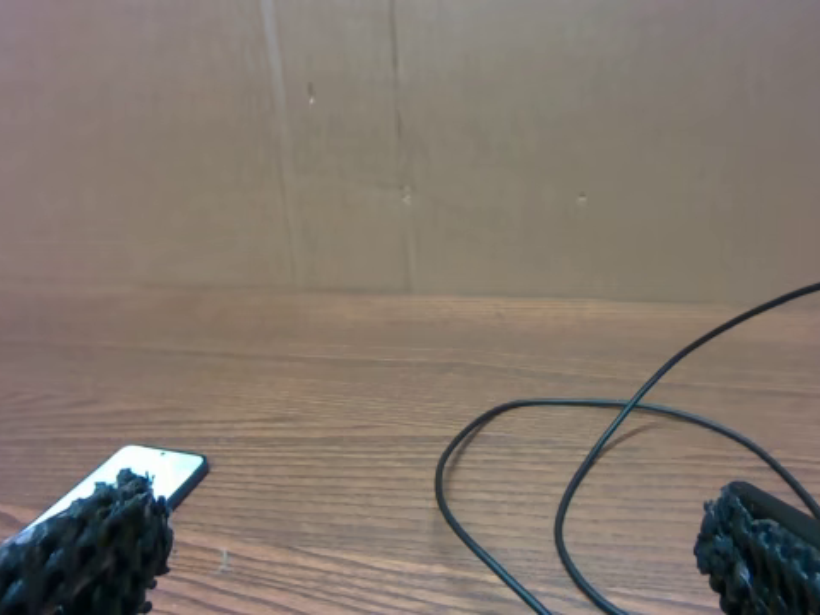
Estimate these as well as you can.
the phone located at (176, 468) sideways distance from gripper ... left: 19 centimetres
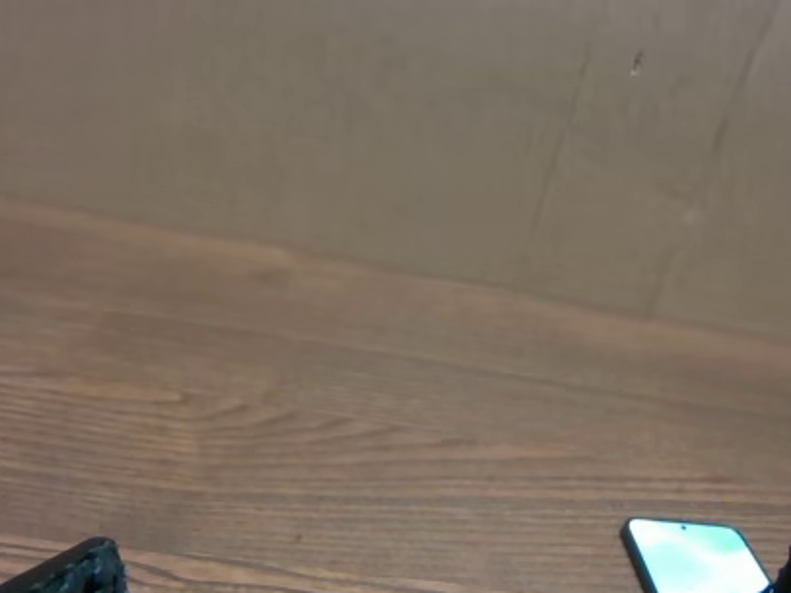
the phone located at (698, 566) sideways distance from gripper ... right: 14 centimetres
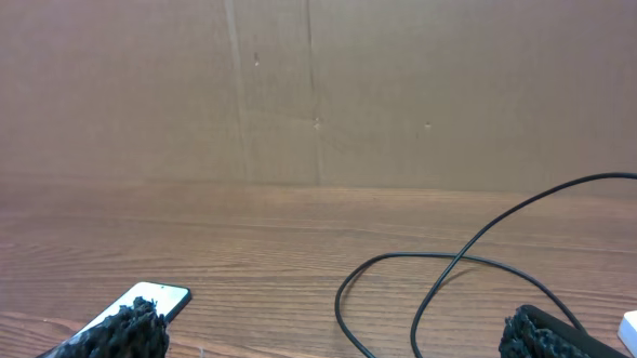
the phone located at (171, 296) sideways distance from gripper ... left: 19 centimetres
